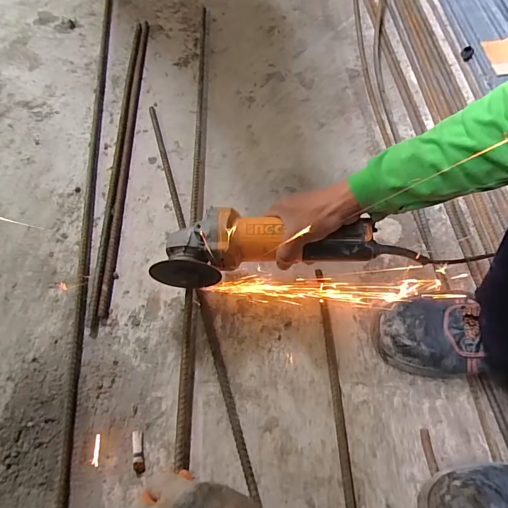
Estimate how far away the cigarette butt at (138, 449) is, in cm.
44.4
